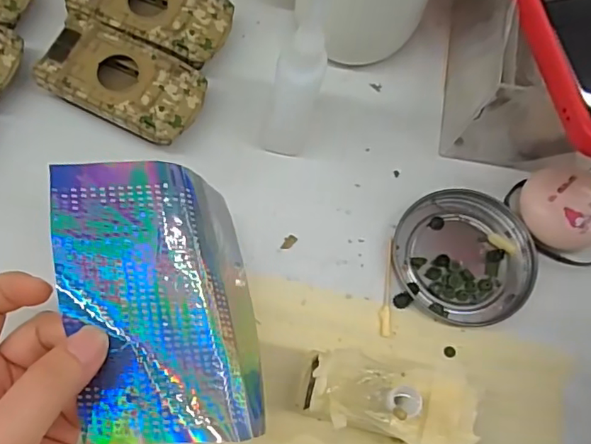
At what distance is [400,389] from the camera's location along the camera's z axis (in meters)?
0.240

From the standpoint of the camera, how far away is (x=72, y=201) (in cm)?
21.1

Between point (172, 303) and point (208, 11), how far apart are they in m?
0.203

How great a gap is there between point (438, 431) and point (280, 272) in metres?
0.117

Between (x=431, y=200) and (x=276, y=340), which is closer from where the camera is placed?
(x=276, y=340)

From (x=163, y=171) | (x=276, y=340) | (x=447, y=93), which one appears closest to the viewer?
(x=163, y=171)

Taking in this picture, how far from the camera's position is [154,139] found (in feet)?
0.985

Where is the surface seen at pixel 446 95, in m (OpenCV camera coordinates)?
(0.091, -0.077, 0.361)

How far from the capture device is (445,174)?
0.338m

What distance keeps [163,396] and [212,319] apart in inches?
1.57

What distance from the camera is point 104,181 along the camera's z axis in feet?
0.723

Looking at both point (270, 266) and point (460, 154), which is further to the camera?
point (460, 154)

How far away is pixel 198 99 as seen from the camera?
0.312 m

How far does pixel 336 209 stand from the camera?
323 mm

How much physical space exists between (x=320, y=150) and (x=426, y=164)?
65mm

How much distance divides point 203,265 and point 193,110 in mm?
118

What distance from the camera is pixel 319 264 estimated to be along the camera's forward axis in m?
0.309

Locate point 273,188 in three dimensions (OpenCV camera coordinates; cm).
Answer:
(-1.5, -1.9, 32.0)

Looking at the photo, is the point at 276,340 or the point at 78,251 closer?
the point at 78,251

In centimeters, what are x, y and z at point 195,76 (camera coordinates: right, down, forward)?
(-6.2, -8.5, 31.7)

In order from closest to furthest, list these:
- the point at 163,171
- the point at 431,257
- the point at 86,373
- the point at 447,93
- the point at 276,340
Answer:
the point at 86,373 < the point at 163,171 < the point at 276,340 < the point at 431,257 < the point at 447,93

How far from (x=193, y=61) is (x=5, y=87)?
11.4 centimetres

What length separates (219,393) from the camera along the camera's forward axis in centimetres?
20.6
